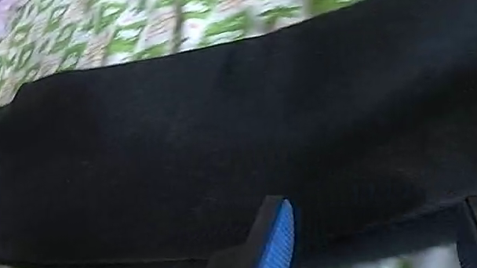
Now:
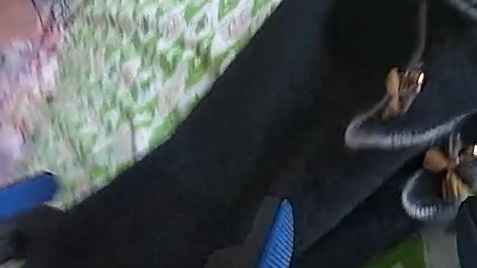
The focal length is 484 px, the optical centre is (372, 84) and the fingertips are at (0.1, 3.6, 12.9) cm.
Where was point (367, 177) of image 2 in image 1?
out of view
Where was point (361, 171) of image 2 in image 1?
out of view
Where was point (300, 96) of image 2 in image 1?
[470, 56]
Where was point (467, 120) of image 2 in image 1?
out of view
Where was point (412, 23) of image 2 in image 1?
out of view
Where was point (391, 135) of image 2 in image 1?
out of view
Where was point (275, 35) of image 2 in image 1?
out of view
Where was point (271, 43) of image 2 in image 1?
out of view
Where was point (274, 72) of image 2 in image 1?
[438, 22]
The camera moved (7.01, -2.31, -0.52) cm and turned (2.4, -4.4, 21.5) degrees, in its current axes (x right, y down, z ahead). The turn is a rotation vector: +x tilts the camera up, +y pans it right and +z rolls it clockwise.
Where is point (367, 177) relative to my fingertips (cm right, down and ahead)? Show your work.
In image 1: out of view, so can't triangulate
Depth by eye ~ 12.8 cm
Right of the camera = (x - centre x) * depth / focal length = (367 - 372) * 12.8 / 484 = -0.1 cm
Down from the camera = (y - centre y) * depth / focal length = (177 - 84) * 12.8 / 484 = 2.5 cm
Offset = (right, down, depth) - fingertips = (-0.1, 2.5, 12.8) - (0.1, 3.6, 12.9) = (-0.2, -1.1, -0.1) cm
If I closed now, would that point be between the fingertips? maybe
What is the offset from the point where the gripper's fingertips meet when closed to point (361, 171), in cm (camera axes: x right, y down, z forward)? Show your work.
In image 1: out of view, so can't triangulate
Depth by eye ~ 12.9 cm
Right of the camera = (x - centre x) * depth / focal length = (361 - 372) * 12.9 / 484 = -0.3 cm
Down from the camera = (y - centre y) * depth / focal length = (171 - 84) * 12.9 / 484 = 2.3 cm
Offset = (right, down, depth) - fingertips = (-0.3, 2.3, 12.9) - (0.1, 3.6, 12.9) = (-0.4, -1.3, 0.0) cm
If I closed now, would that point be between the fingertips? maybe
